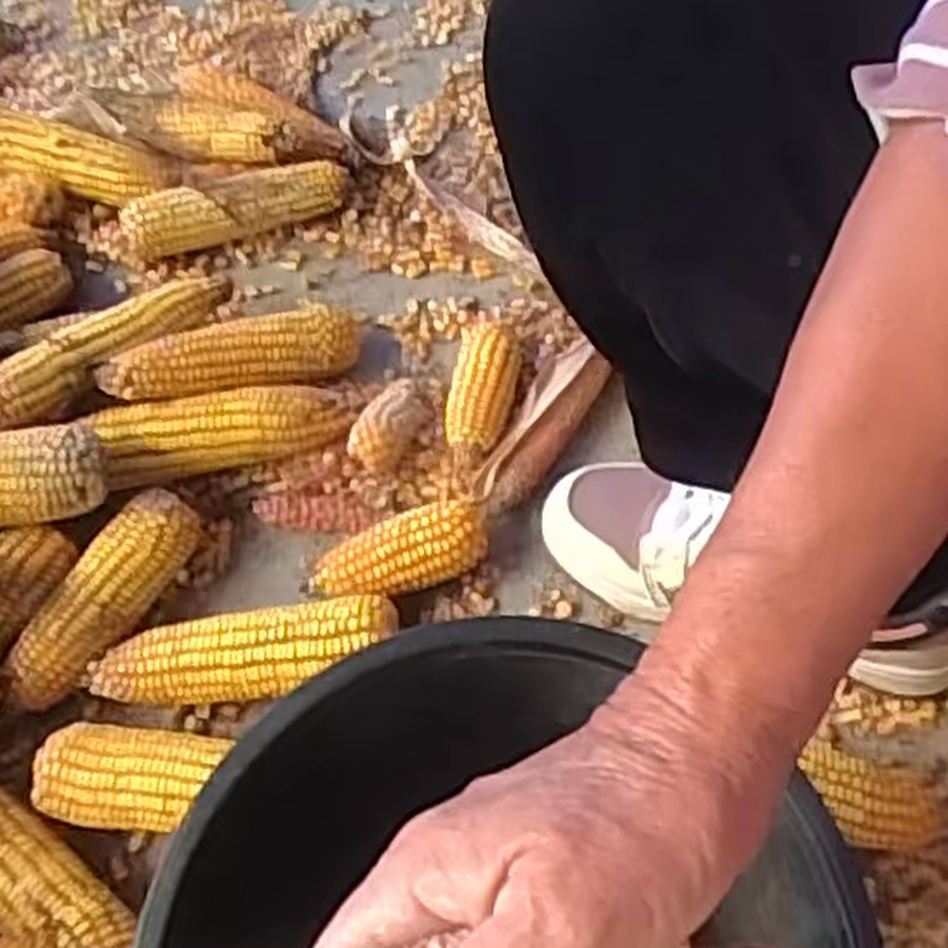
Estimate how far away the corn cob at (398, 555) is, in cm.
65.5
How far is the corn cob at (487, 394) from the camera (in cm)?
71.3
